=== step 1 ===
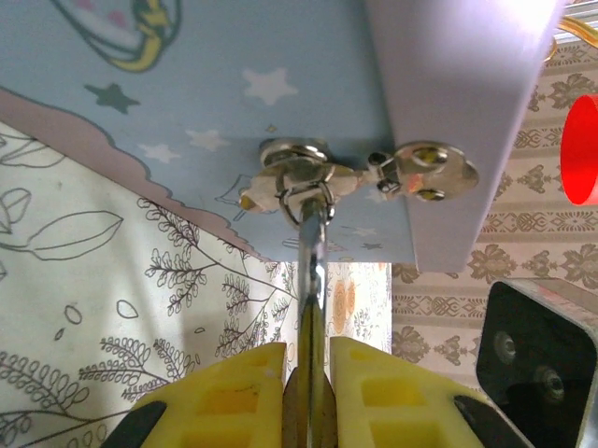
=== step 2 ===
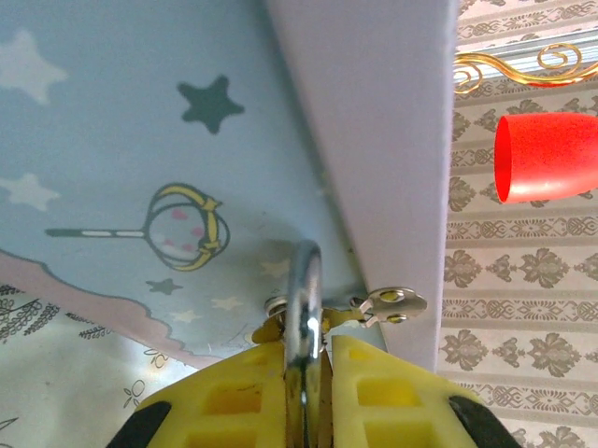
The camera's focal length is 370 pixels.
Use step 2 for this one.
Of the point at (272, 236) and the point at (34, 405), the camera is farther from the point at (34, 405).
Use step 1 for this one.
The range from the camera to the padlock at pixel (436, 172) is 5.6 cm.
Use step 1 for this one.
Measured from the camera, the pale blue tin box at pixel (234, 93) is 4.6 cm away.
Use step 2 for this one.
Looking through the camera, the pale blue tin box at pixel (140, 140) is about 5.3 cm away.
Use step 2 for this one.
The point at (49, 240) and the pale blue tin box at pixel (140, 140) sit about 3.5 cm from each other.
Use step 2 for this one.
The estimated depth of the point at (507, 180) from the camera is 35.4 cm.
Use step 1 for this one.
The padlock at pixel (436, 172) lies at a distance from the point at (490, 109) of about 1.4 cm.
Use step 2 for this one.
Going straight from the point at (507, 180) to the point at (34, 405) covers 38.6 cm.
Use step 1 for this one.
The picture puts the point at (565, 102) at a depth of 59.4 cm.
